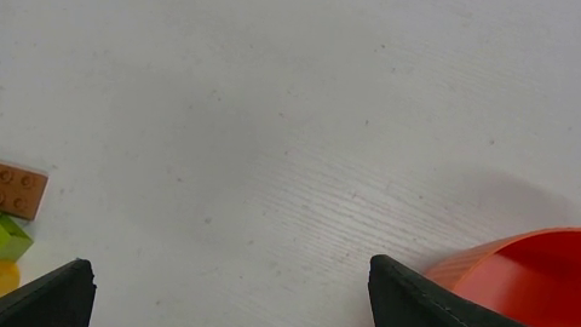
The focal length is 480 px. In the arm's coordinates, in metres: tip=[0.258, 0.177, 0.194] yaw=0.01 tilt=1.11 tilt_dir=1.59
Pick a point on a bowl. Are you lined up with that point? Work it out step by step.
Bowl: at (547, 270)
Going straight down, the gripper lands at: (249, 297)
Offset right in the image ≈ 0.184 m
Offset up in the image ≈ 0.012 m
Image right, in the arm's axes = (cos(yaw), sin(yaw)) = (cos(0.01), sin(0.01)) = (1.000, 0.010)
Image up, in the arm's axes = (-sin(yaw), cos(yaw)) = (-0.010, 1.000)
Move = offset right * image right + offset up * image up = 0.184 * (1.000, 0.010) + 0.012 * (-0.010, 1.000) = (0.184, 0.014) m
Target = tip + move = (0.258, 0.177) + (0.184, 0.014) = (0.442, 0.191) m
Length of the move = sqrt(0.184^2 + 0.014^2) = 0.185 m
Lined up (within 0.02 m)? 0.185 >= 0.02, so no
